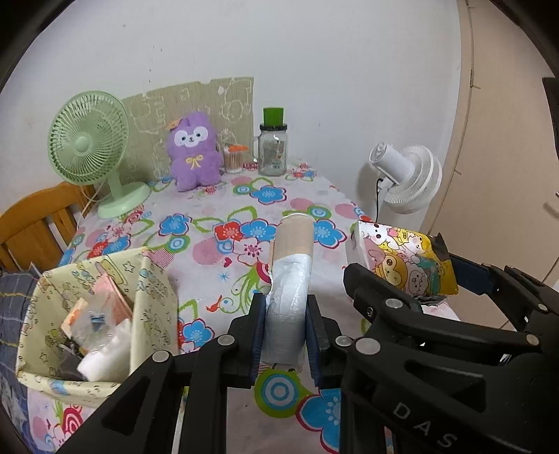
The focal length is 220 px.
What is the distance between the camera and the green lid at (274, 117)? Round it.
0.47 m
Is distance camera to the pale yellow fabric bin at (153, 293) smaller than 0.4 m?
Yes
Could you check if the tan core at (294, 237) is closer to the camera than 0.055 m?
No
